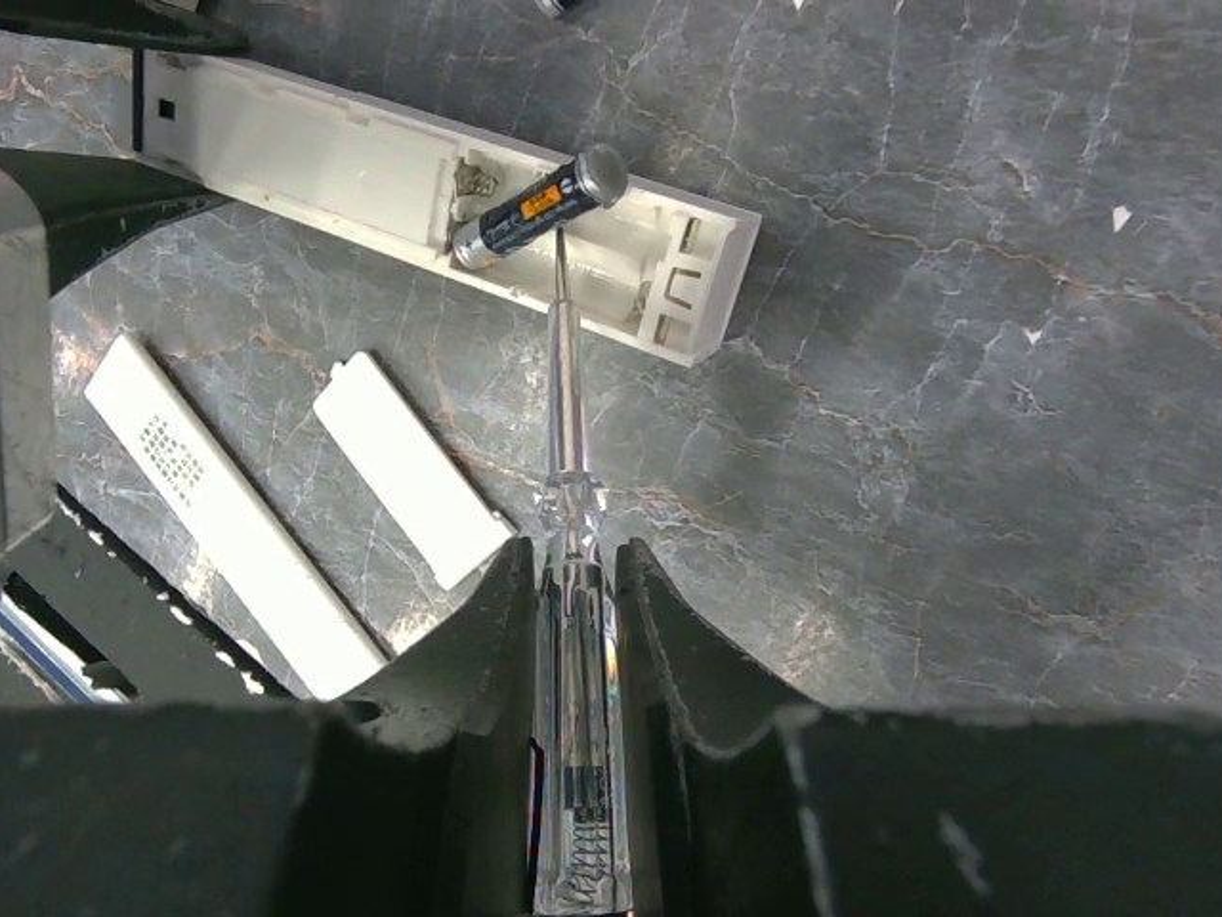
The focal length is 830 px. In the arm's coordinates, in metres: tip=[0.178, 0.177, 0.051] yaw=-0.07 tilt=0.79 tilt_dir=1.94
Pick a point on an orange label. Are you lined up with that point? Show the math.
Orange label: pixel (548, 195)
Going straight down, the gripper lands at: (656, 500)
Error right in the picture ≈ -0.007 m
Error up in the picture ≈ 0.063 m
Picture right, in the arm's axes = (cos(yaw), sin(yaw)) = (cos(-0.07), sin(-0.07)) = (0.998, -0.070)
Picture up, in the arm's axes = (-sin(yaw), cos(yaw)) = (0.070, 0.998)
Move = error right × picture right + error up × picture up = -0.007 × (0.998, -0.070) + 0.063 × (0.070, 0.998) = (-0.003, 0.063) m
New position = tip + move = (0.178, 0.177) + (-0.003, 0.063) = (0.175, 0.240) m
Distance to move = √((-0.003)² + 0.063²) = 0.063 m
Lined up (within 0.02 m)? 0.063 ≥ 0.02, so no
